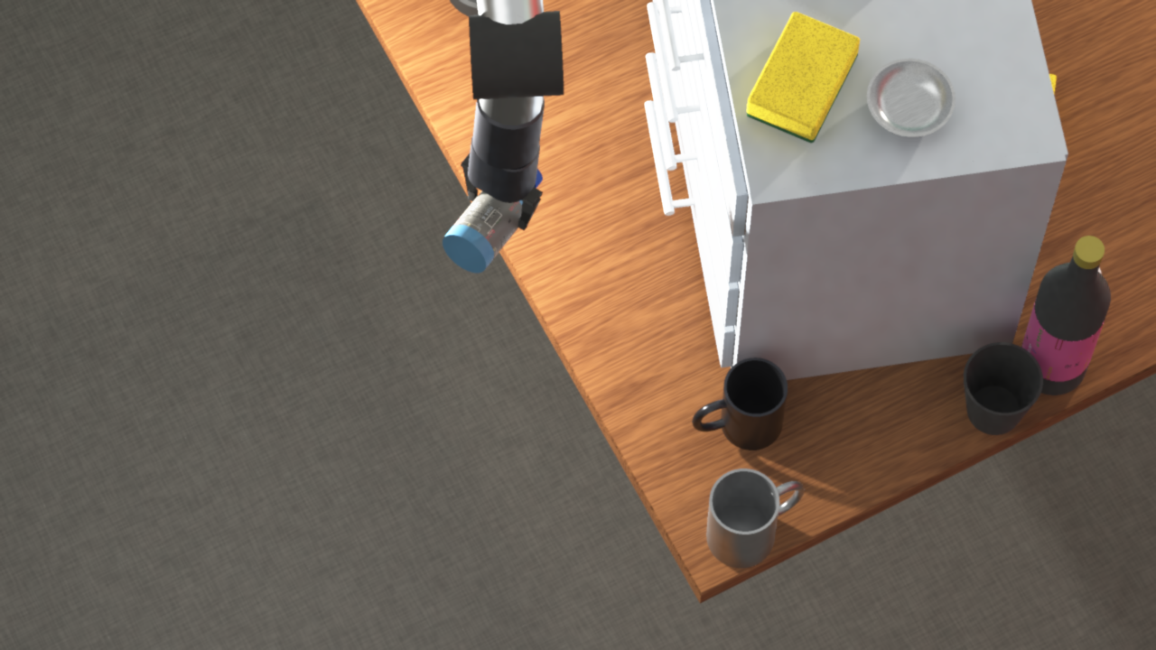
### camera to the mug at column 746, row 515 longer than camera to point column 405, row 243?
nope

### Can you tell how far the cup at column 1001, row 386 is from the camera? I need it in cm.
358

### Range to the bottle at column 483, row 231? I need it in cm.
323

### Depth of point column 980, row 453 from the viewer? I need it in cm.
356

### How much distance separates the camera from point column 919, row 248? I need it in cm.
332

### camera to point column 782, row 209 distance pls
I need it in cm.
318

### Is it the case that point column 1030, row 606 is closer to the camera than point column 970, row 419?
nope

